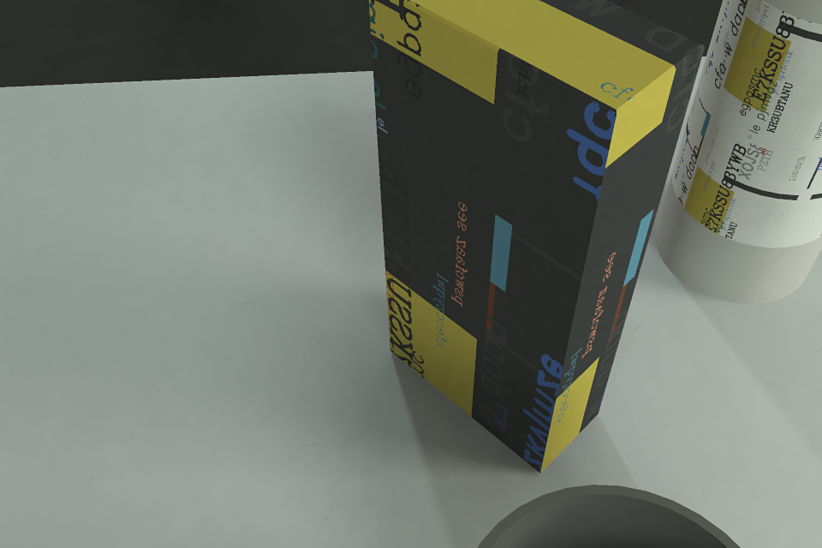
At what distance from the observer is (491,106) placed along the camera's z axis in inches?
9.35

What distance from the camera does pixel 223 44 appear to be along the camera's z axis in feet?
7.147

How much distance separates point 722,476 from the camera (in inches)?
13.57

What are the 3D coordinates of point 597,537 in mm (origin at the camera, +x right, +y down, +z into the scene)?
(60, 85, 272)

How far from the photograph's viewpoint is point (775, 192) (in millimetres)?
348

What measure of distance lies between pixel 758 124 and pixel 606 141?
0.489 feet

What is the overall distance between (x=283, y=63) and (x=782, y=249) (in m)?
1.884

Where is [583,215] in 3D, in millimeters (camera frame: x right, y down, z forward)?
(48, -16, 235)

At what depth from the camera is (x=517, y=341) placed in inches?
11.79

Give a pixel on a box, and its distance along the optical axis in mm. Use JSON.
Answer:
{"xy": [521, 197], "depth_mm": 251}

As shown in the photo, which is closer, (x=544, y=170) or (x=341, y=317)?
(x=544, y=170)

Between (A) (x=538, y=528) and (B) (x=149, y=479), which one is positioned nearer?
(A) (x=538, y=528)

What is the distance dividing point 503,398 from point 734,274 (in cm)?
13.6

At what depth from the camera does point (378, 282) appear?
415 mm

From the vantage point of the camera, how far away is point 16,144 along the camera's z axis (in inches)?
19.20

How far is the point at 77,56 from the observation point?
84.73 inches

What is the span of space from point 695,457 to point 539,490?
0.223 feet

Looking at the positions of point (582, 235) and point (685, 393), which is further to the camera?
point (685, 393)
